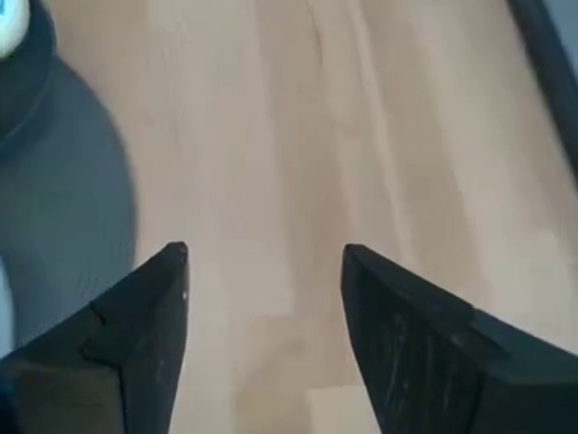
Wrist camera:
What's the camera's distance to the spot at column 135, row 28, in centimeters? Approximately 38.8 cm.
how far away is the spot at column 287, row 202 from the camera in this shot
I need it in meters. The spot at column 287, row 202 sits about 0.362 m away.
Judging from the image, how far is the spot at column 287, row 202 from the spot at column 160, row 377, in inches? About 11.3 in apart.
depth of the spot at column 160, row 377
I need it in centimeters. Around 7.7 cm.
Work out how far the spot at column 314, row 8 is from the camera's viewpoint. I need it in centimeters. The spot at column 314, row 8 sits about 43.8 cm away.
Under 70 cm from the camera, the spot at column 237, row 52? yep
